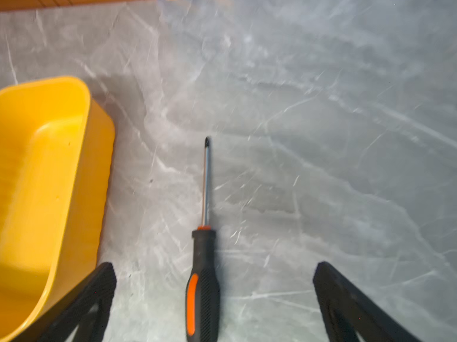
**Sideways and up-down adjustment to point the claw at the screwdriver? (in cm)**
1.4 cm left and 8.6 cm down.

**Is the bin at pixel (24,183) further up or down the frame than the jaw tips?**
In the frame, the bin at pixel (24,183) appears further up.

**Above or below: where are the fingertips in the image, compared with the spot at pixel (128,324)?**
The fingertips appear above the spot at pixel (128,324) in the image.

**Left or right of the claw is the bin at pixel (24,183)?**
Hmm, left.

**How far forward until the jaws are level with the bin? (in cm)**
Looks like 16.9 cm.

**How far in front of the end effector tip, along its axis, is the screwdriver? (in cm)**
Approximately 4.4 cm.

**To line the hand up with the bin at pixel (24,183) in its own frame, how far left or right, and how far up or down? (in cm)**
Shift 26.2 cm left and 6.1 cm down.

